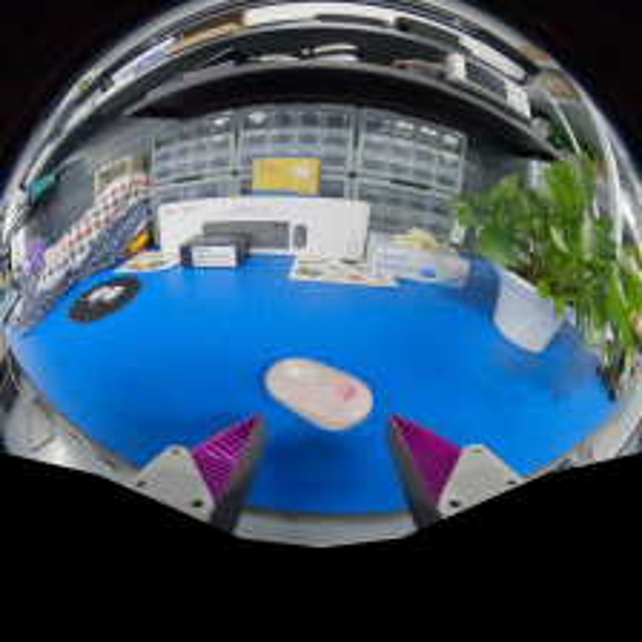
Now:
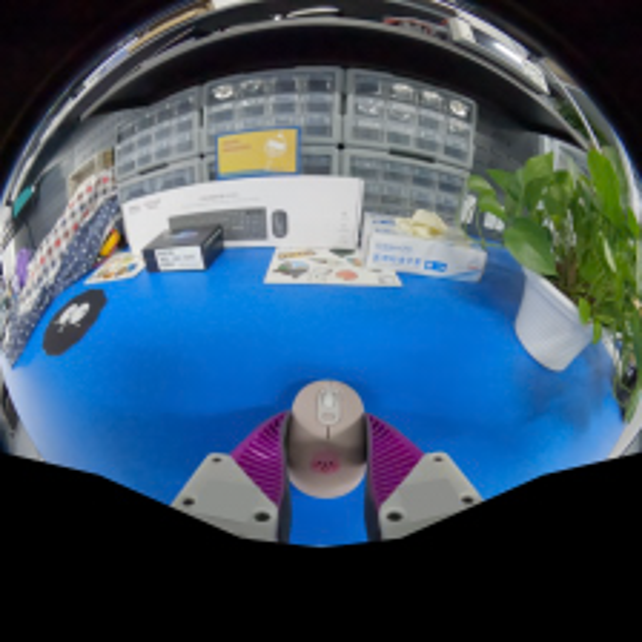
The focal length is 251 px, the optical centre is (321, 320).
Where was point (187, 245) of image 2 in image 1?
[223, 245]
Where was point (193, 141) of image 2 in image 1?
[228, 159]
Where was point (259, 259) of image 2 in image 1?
[281, 264]
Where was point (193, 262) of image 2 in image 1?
[227, 260]
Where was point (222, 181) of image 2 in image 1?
[253, 197]
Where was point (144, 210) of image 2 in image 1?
[180, 214]
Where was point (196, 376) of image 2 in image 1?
[238, 335]
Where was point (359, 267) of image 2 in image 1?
[364, 273]
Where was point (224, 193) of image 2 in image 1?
[255, 206]
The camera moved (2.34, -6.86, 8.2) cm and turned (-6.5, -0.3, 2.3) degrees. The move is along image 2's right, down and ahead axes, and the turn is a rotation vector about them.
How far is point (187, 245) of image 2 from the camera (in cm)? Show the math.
In image 1: (223, 245)
Lens distortion: too large to triangulate
Depth by eye ≈ 37.5 cm
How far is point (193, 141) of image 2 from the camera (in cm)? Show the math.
In image 1: (228, 159)
Lens distortion: too large to triangulate
Depth by eye ≈ 37.4 cm
